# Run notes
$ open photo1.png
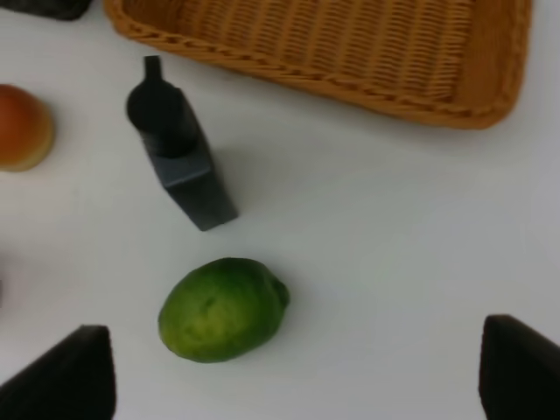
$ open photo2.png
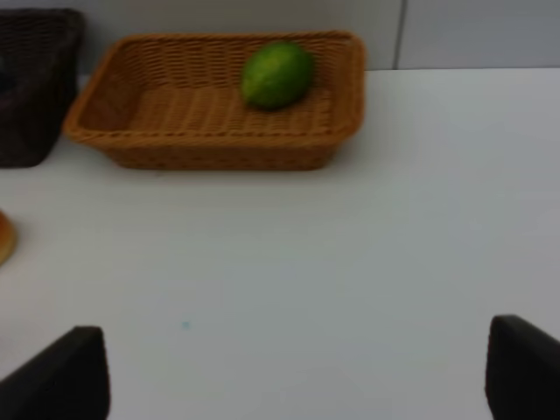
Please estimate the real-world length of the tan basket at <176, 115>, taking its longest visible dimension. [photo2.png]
About 28.7 centimetres
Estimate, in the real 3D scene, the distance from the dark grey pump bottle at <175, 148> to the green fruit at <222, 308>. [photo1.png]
About 10.3 centimetres
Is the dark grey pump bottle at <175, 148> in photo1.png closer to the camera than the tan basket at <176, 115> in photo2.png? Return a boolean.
True
